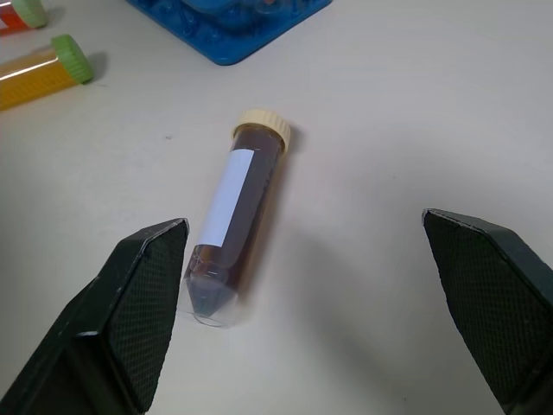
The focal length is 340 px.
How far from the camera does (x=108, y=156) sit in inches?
8.97

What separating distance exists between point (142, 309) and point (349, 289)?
0.362 ft

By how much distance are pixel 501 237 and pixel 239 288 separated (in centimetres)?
11.3

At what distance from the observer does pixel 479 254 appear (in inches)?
2.92

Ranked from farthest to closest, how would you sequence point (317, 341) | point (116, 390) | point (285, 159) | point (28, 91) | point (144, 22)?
1. point (144, 22)
2. point (28, 91)
3. point (285, 159)
4. point (317, 341)
5. point (116, 390)

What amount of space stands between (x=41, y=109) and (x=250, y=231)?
0.691 feet

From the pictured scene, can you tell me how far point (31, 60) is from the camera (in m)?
0.25

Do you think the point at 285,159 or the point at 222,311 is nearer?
the point at 222,311

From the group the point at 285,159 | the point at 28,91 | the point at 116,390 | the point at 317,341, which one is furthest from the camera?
the point at 28,91

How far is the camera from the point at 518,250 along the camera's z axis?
0.223 ft

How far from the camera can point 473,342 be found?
0.253ft

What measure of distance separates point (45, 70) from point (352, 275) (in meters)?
0.26

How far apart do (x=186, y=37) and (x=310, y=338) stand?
0.25 m

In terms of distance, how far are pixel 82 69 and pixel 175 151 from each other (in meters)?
0.11

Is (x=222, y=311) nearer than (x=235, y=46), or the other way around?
(x=222, y=311)

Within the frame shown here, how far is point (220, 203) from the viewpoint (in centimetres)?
16.9

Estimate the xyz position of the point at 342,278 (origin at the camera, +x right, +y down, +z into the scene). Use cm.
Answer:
(3.3, 3.4, 16.1)

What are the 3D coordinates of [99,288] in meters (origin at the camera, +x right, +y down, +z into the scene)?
(-0.031, 0.015, 0.062)

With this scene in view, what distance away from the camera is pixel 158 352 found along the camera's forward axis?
0.08 metres

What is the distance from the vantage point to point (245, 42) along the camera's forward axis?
0.859 feet

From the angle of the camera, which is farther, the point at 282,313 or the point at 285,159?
the point at 285,159

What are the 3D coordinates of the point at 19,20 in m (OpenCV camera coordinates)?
(-0.237, -0.175, 0.319)

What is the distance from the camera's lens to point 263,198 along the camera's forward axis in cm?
17.6
